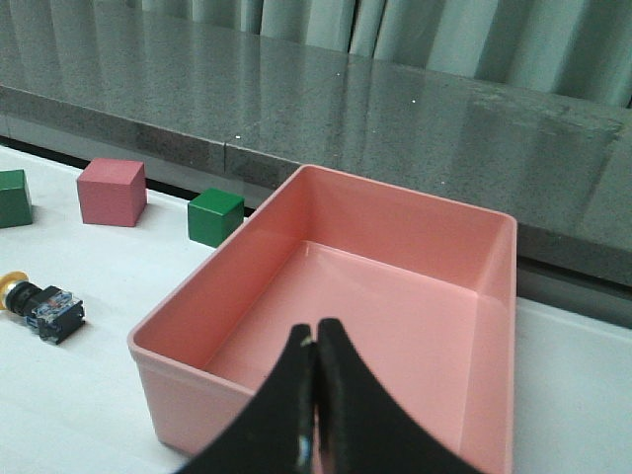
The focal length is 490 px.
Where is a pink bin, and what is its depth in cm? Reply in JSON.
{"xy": [179, 327], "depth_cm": 35.9}
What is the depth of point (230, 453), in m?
0.065
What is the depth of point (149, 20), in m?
1.157
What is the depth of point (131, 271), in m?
0.521
